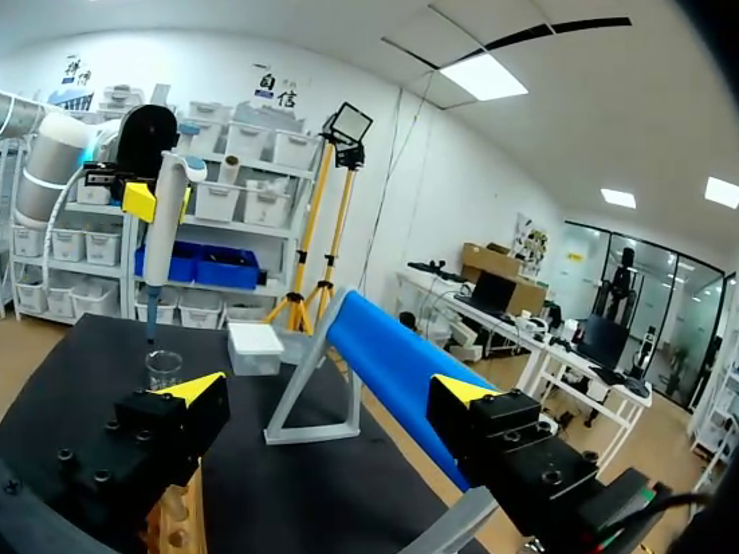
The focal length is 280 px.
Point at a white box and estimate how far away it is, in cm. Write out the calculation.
Position in the image: (254, 346)
Opposite edges: (228, 348), (285, 348)
Span in pixels = 285 - 228 = 57 px
True span ≈ 11.9 cm
Distance from the camera = focal length * true span / span in pixels = 280 * 11.9 / 57 = 58.5 cm
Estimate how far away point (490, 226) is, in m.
3.31
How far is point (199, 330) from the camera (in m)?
0.69
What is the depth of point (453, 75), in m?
1.82
